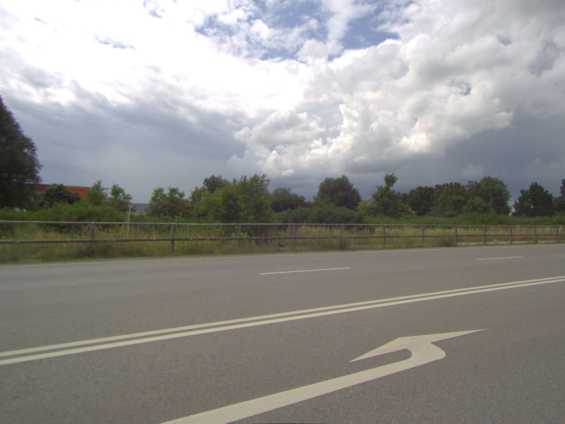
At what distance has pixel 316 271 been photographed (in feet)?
29.3

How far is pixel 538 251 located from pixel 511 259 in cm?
439

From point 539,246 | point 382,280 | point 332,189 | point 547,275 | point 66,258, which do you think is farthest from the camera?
point 332,189

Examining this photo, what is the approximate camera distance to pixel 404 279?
26.5 feet

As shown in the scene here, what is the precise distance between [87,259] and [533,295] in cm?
1107

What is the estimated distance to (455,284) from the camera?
761 cm

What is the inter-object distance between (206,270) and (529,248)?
16230 mm

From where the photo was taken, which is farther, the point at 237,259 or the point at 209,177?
the point at 209,177

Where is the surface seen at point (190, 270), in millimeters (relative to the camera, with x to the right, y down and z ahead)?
(-2330, 1415, 8844)

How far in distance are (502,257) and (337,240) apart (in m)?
6.54

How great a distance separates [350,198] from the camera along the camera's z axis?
68975 millimetres

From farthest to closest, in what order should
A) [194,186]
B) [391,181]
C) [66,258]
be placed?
[391,181] > [194,186] > [66,258]

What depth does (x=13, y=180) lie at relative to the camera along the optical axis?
29630 mm

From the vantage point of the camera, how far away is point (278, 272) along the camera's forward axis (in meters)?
8.66

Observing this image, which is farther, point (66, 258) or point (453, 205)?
point (453, 205)

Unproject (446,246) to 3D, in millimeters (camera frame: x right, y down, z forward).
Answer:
(8223, 1632, 17222)

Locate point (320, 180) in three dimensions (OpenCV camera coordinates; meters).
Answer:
(7.72, -6.27, 71.08)

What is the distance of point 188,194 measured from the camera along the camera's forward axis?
4505cm

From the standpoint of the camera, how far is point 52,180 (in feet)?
186

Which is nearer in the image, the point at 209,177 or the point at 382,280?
the point at 382,280

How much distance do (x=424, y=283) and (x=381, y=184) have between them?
4564 cm

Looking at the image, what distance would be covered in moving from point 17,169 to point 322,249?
27554 mm

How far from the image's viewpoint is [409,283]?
776 cm
